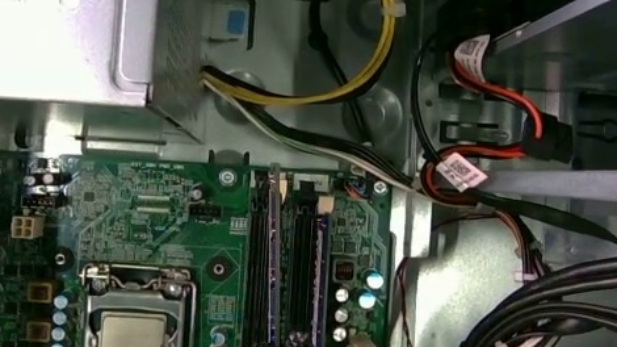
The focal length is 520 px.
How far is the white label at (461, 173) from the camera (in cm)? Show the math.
Actual size ~ 1.4 cm
Edge pixels: (445, 158), (475, 186)
Apparent size = sqrt((475 - 445)**2 + (186 - 158)**2) = 41 px
Distance = focal length * actual size / apparent size = 520 * 1.4 / 41 = 17.8 cm
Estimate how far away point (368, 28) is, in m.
0.263
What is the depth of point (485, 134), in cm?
25.5
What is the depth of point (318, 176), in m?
0.248
